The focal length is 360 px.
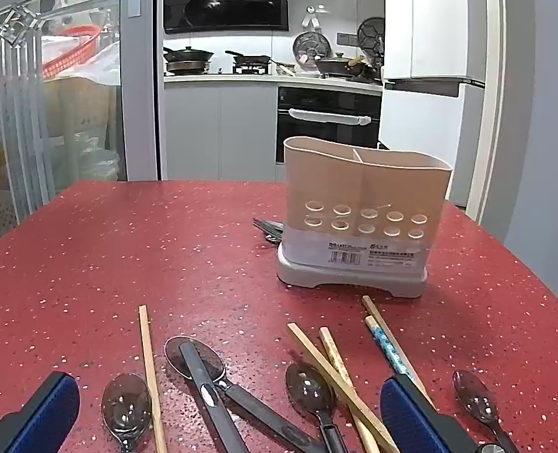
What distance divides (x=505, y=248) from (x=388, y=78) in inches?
42.46

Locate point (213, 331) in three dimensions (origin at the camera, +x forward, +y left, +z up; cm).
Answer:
(27.0, 5.1, -8.2)

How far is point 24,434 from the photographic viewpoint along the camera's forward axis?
58 mm

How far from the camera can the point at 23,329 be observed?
9.53 inches

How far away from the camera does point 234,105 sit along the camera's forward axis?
195.8cm

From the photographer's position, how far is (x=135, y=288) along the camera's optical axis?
12.46 inches

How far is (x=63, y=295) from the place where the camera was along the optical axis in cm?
29.5

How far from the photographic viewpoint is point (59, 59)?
643mm

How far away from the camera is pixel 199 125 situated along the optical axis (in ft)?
6.63

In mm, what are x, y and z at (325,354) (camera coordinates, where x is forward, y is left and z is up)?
(255, -36, -94)

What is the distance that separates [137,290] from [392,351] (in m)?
0.23

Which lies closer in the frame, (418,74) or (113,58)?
(113,58)

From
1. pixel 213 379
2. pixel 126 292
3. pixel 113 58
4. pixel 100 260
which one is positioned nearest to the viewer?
pixel 213 379

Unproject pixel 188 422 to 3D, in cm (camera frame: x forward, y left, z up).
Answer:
(18.7, 5.2, -11.7)

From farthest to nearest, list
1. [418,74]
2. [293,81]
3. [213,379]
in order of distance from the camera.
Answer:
1. [293,81]
2. [418,74]
3. [213,379]

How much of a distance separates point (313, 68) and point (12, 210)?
2033mm

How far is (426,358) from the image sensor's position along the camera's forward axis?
10.09 inches

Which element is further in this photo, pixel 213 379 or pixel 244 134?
pixel 244 134

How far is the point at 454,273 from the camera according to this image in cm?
39.4

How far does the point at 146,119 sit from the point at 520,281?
2.194 feet

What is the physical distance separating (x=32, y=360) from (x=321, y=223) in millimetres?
267

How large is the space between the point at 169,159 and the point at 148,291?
1941 millimetres

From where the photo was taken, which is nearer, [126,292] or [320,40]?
[126,292]
